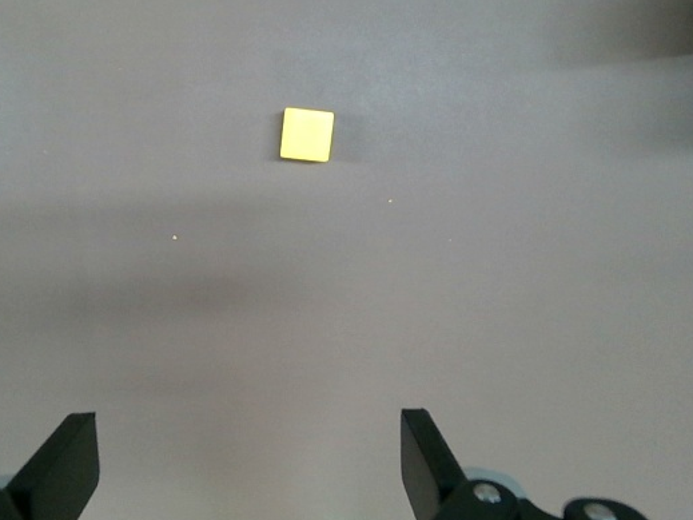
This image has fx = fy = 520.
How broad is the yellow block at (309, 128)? Roughly 4.9 cm.
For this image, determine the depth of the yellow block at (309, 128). 52.3 cm from the camera.
